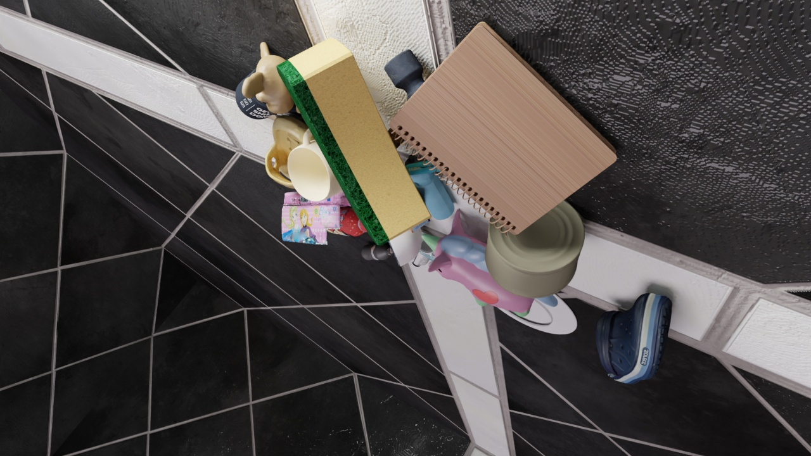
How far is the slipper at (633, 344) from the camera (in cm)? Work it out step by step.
Opposite edges: (641, 294), (641, 380)
Real span parallel to the image plane ≈ 13.3 cm
Span in the image = 380 - 294 = 86 px
Focal length ≈ 580 px
Distance from the camera = focal length × real span / span in the image = 580 × 13.3 / 86 = 89.7 cm
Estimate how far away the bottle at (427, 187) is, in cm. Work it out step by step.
Opposite edges: (417, 161), (447, 218)
Real span parallel to the image plane ≈ 10.1 cm
Span in the image = √((447 - 417)² + (218 - 161)²) = 64 px
Distance from the camera = focal length × real span / span in the image = 580 × 10.1 / 64 = 91.5 cm
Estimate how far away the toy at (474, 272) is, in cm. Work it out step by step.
Opposite edges: (452, 220), (529, 312)
Real span parallel to the image plane ≈ 20.0 cm
Span in the image = √((529 - 452)² + (312 - 220)²) = 120 px
Distance from the camera = focal length × real span / span in the image = 580 × 20.0 / 120 = 96.7 cm
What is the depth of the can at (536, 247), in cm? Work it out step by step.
Opposite edges: (486, 245), (583, 245)
Real span parallel to the image plane ≈ 13.1 cm
Span in the image = 583 - 486 = 97 px
Distance from the camera = focal length × real span / span in the image = 580 × 13.1 / 97 = 78.3 cm
